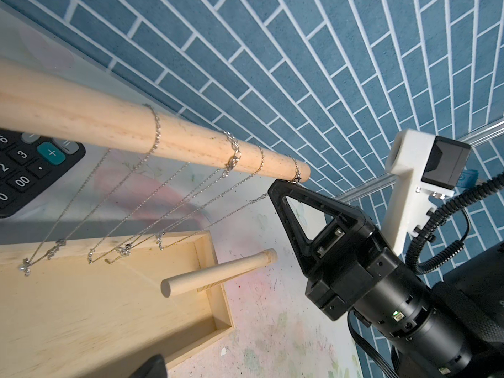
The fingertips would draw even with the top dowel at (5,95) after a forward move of 1 centimetre.
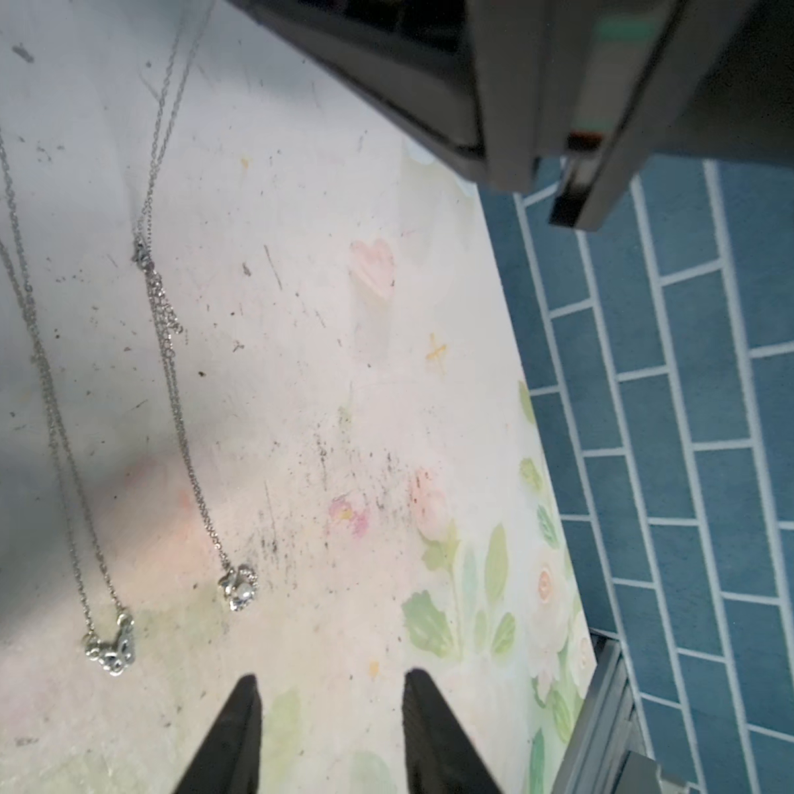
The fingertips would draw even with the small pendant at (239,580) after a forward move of 6 centimetres.
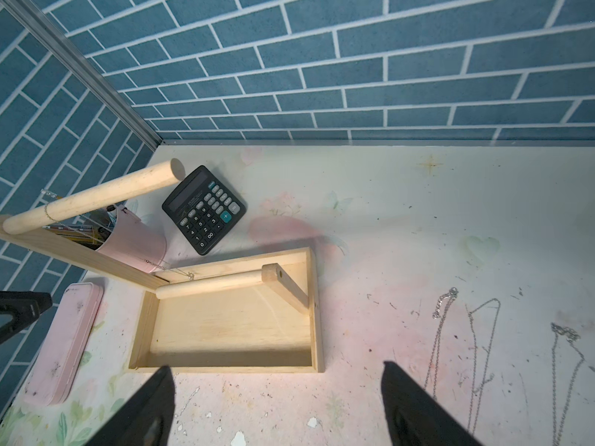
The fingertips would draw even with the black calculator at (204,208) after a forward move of 39 centimetres.
